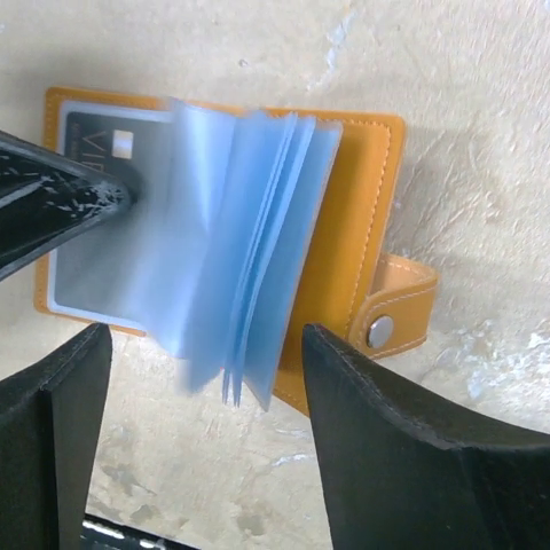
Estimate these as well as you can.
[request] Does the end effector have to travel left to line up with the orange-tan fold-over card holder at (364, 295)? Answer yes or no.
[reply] no
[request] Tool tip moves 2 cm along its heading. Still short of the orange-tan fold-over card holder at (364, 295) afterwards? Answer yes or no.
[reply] no
